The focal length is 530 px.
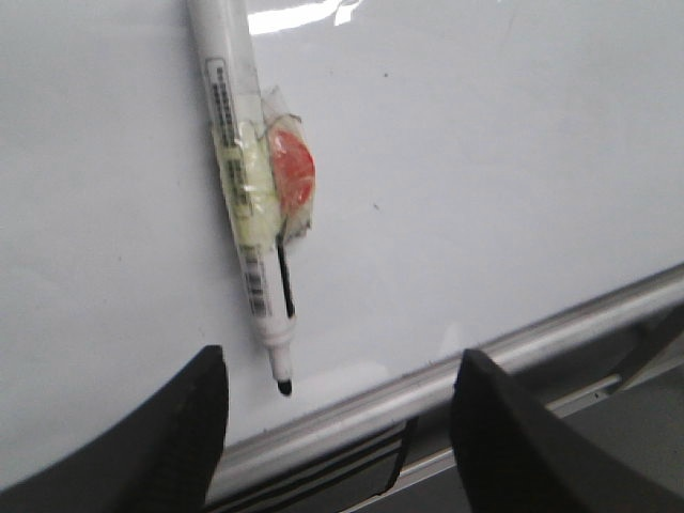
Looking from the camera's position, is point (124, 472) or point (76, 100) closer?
point (124, 472)

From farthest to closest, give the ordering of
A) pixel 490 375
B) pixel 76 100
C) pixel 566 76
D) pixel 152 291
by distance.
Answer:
pixel 566 76 > pixel 152 291 > pixel 76 100 > pixel 490 375

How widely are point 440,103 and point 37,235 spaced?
140 millimetres

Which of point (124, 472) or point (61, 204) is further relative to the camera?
point (61, 204)

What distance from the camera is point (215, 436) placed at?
103 millimetres

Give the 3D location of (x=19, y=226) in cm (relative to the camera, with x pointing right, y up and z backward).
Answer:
(-9.7, 0.3, -15.9)

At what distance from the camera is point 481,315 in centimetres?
22.6

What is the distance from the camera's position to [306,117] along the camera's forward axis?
177mm

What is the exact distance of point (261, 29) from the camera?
0.165 meters

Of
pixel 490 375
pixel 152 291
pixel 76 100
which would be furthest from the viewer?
pixel 152 291

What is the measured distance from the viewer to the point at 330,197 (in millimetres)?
188

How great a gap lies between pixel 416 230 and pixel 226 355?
0.085 metres

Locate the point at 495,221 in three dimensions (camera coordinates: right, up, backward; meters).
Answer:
(0.062, 0.005, -0.213)

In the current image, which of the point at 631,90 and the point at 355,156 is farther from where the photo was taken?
the point at 631,90

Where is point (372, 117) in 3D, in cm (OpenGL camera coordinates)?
(1.0, 4.1, -18.4)

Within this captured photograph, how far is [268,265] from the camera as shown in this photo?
161 mm

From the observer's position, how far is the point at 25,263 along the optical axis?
0.163 m

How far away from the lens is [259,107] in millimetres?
152

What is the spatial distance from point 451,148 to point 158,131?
103 mm

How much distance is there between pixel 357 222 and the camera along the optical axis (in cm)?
19.4

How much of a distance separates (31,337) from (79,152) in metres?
0.062

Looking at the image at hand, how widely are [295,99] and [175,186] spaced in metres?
0.048
